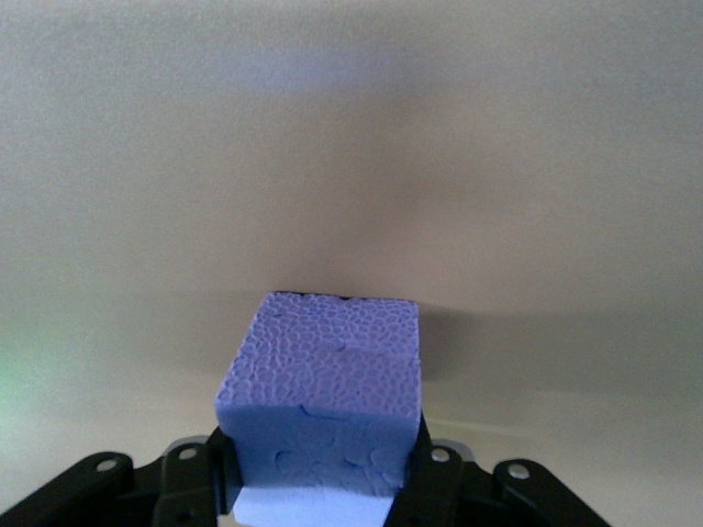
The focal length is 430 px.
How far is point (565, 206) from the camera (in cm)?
12.7
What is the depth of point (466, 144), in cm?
12.0
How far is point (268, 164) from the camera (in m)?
0.132
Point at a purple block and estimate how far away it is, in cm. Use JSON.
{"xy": [319, 397], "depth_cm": 11.8}
